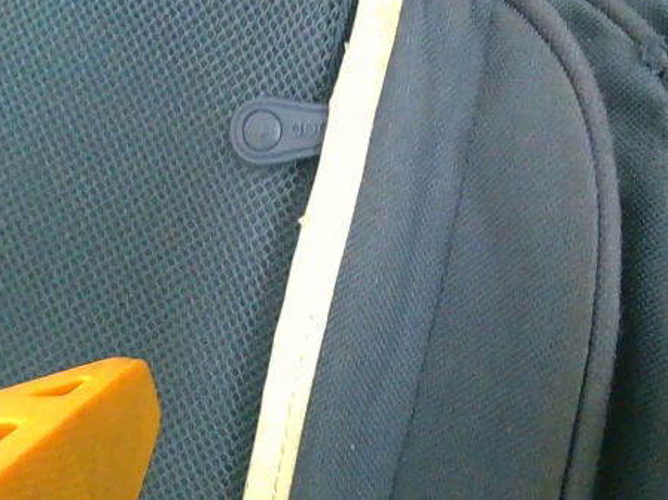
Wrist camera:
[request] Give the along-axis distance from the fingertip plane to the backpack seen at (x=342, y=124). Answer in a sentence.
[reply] The backpack seen at (x=342, y=124) lies ahead of the gripper tips, along the gripper axis, by 1.5 inches.
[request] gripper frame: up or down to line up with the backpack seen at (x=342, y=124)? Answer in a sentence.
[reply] In gripper coordinates, pointing straight at the backpack seen at (x=342, y=124) requires the gripper to move up.
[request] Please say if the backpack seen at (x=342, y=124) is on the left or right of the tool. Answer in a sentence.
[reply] Horizontally, the backpack seen at (x=342, y=124) is offset from the gripper to the left.
